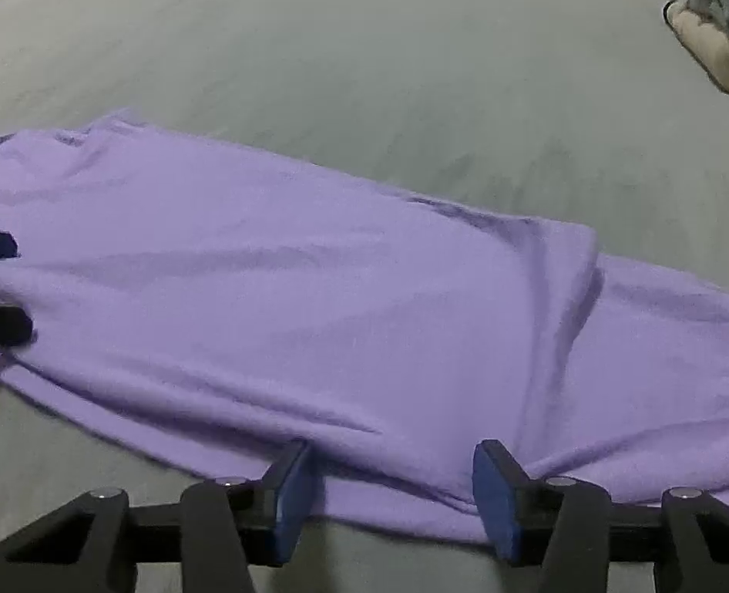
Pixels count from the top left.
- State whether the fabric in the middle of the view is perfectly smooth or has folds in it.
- It has folds
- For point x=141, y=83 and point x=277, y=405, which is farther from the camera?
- point x=141, y=83
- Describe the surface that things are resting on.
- Things are resting on a plain, flat, grey-green surface that looks like cloth.
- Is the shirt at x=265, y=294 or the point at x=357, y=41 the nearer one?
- the shirt
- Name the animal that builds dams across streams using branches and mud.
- The beaver builds dams across streams using branches and mud.
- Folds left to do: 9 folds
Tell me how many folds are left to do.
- There are 9 folds left to do.
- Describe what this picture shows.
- A piece of purple fabric lies spread out with some folds on a grey-green surface, with dark gripper fingers at the bottom edge and a beige object in the top right corner.
